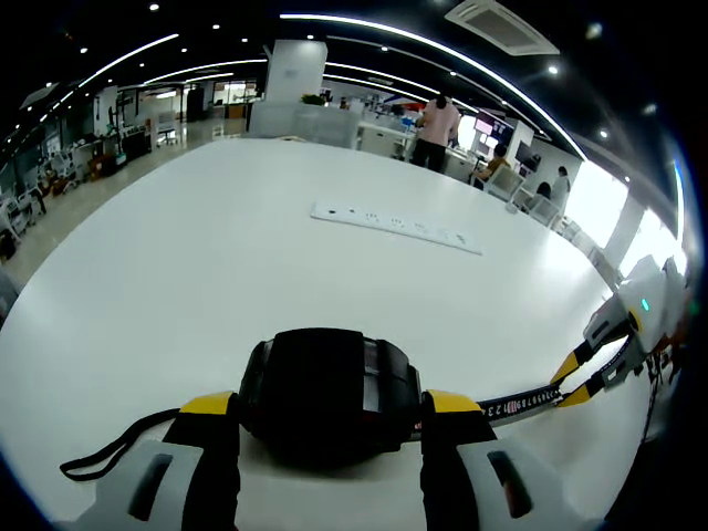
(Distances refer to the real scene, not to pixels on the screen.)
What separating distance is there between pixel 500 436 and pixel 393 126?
17.811ft

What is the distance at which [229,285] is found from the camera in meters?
0.207

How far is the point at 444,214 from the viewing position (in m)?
0.465

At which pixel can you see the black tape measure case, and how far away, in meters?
(329, 392), 0.070 meters

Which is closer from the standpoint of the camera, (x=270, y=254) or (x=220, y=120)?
(x=270, y=254)

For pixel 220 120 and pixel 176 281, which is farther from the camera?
pixel 220 120

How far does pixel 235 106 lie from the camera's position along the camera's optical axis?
4288 mm

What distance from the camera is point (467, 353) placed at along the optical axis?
20.0 centimetres

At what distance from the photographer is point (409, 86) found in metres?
4.401

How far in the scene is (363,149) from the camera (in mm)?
2824

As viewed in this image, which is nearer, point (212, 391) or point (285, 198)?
point (212, 391)

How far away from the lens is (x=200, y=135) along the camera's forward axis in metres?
3.578

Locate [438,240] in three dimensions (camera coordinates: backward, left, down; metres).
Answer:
(-0.361, -0.163, -0.065)

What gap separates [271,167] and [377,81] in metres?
6.421

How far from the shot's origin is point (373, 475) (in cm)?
11.2

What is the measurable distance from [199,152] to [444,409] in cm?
79.5

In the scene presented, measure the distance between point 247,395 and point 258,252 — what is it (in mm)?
198

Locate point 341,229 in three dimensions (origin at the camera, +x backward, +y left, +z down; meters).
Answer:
(-0.320, -0.002, -0.070)
